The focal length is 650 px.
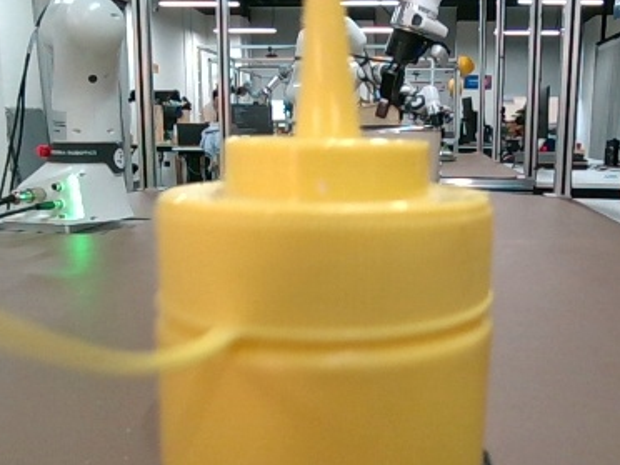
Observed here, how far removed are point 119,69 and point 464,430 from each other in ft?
3.951

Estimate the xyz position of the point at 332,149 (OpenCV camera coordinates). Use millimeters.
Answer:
(4, -12, 96)

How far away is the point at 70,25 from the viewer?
110.5cm

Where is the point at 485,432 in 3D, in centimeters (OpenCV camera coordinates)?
(10.3, 11.7, 36.6)

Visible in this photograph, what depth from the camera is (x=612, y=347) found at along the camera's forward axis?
0.503 m

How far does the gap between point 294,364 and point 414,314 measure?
0.062 feet

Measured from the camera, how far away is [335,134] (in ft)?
0.343

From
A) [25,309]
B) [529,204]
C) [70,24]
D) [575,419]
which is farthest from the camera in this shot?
[529,204]

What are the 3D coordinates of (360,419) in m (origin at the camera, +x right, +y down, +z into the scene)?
(0.008, 0.028, 0.095)

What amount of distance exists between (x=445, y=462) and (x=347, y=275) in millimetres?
37

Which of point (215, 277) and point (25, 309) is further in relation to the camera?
point (25, 309)

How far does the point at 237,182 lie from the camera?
0.103 m

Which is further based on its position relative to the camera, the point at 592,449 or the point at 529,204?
the point at 529,204

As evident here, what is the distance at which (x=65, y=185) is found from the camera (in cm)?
114.6

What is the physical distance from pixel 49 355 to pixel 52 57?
76.9 cm

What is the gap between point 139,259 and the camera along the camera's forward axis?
89.1cm

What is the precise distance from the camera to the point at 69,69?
1134 millimetres

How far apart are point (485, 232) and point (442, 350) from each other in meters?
0.020

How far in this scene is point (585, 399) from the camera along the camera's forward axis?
0.405m

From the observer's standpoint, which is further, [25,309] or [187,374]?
[25,309]

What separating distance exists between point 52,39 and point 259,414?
115.4cm

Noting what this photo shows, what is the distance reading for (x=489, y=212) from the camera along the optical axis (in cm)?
10.3

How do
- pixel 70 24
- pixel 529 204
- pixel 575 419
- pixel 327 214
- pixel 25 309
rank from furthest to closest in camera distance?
pixel 529 204 > pixel 70 24 > pixel 25 309 > pixel 575 419 > pixel 327 214
